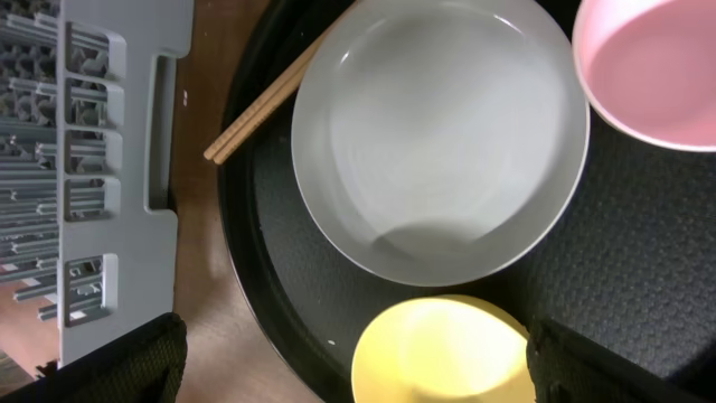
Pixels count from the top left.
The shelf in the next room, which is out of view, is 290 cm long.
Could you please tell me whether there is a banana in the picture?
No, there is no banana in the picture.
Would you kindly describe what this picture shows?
Seen from above, a black round-edged tray holds a whitish dish, a yellow container, a pink container and a wooden stick or chopsticks, with a grey slotted rack to the left on a brown surface.
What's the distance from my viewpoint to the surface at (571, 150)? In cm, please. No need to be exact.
19
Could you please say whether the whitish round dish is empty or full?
The whitish round dish is empty.
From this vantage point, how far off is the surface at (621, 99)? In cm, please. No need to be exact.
18
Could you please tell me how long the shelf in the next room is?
290 cm
